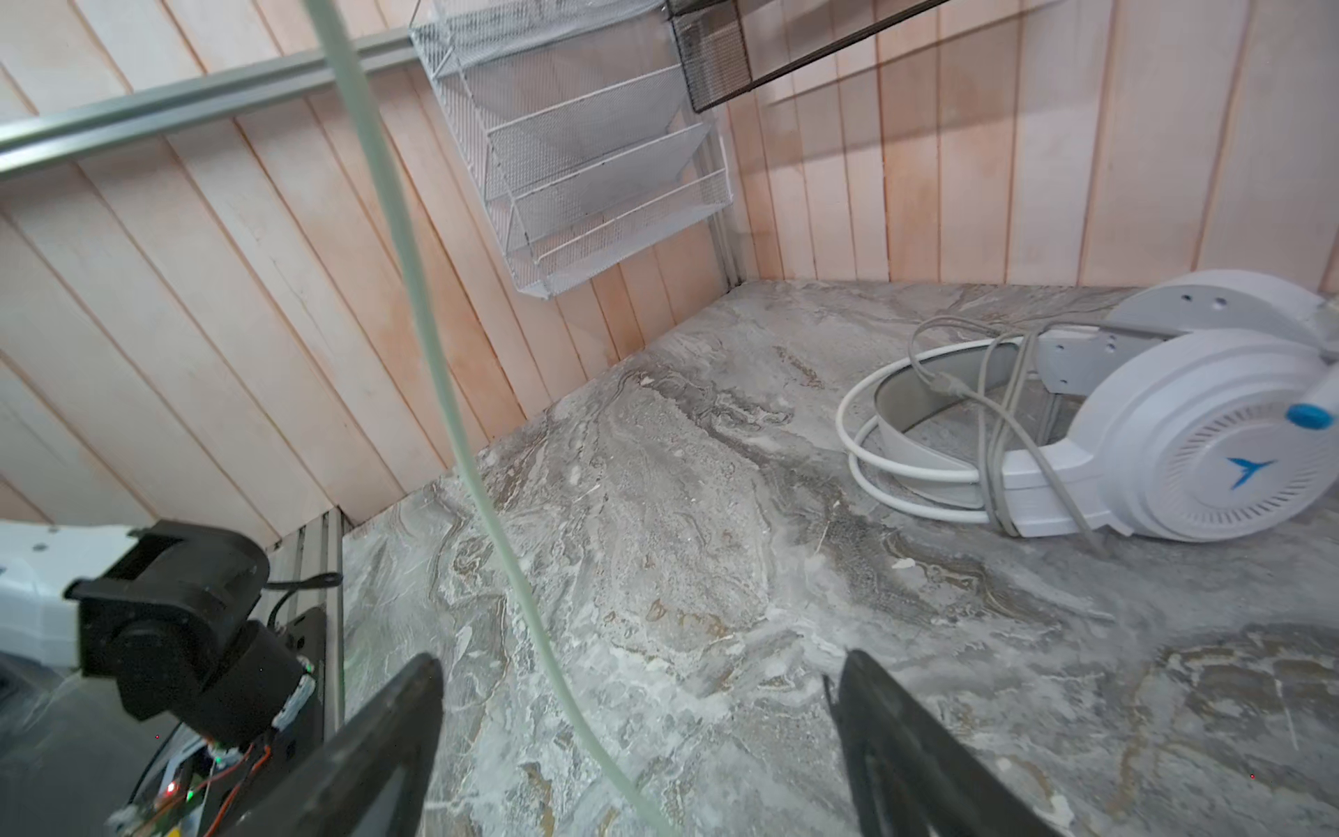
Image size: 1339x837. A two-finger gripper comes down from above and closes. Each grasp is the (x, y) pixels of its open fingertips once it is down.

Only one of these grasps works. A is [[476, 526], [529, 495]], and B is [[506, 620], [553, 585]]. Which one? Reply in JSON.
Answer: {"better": "B", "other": "off_balance"}

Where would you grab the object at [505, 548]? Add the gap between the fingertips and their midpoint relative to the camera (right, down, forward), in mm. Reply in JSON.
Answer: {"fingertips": [[511, 615], [547, 590]], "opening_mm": 30, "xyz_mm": [-81, 138, 356]}

